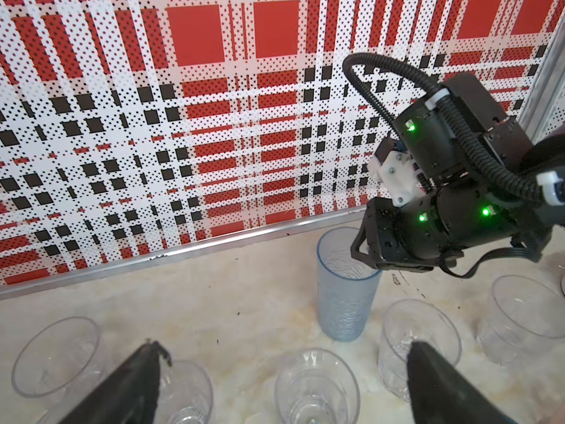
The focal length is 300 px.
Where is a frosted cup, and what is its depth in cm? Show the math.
Location: (344, 311)
Edges: (318, 284), (377, 284)
Size in pixels = 377 - 318 = 59 px
Actual size ≈ 7.1 cm
Depth = focal length × actual size / size in pixels = 300 × 7.1 / 59 = 36.1 cm
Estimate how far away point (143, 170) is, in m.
0.510
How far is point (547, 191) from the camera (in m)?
0.170
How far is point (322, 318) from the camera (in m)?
0.426
